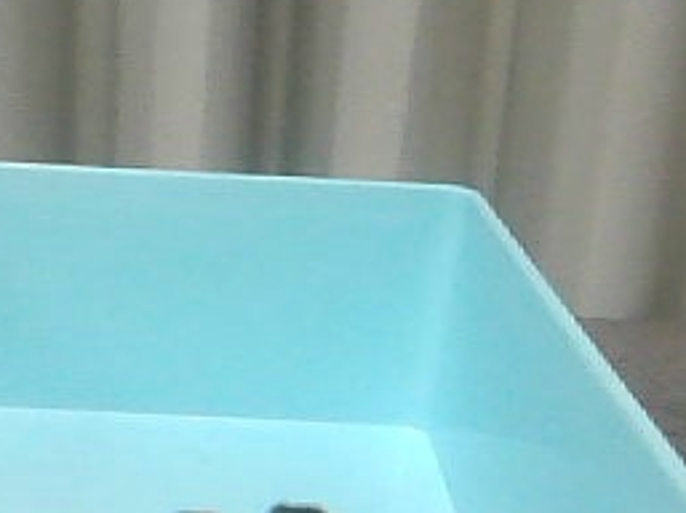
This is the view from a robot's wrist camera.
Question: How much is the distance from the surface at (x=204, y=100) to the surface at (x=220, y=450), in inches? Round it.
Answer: 9

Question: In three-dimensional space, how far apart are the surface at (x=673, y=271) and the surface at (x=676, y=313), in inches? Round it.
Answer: 1

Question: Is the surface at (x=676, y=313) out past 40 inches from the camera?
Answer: no

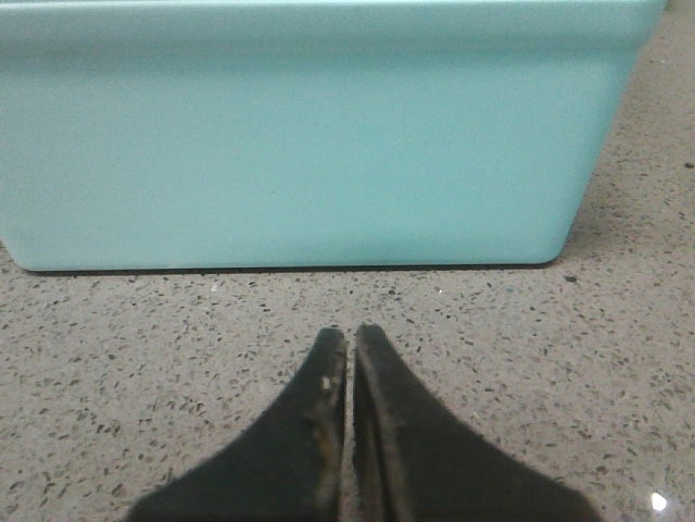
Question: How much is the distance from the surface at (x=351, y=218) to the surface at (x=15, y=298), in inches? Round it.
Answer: 5

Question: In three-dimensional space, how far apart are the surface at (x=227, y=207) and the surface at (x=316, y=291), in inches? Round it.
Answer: 2

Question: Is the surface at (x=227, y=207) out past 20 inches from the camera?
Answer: no

